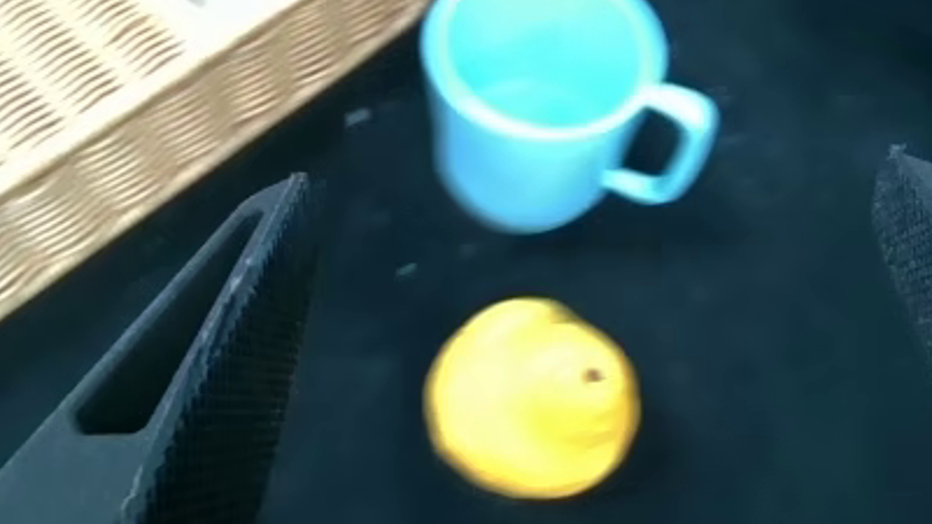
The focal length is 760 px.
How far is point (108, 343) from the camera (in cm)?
29.5
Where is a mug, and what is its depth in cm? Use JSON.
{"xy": [541, 33], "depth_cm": 30.9}
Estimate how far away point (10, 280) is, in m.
0.285
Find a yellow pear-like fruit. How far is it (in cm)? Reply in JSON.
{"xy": [532, 387], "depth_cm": 23.9}
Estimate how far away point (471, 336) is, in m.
0.266
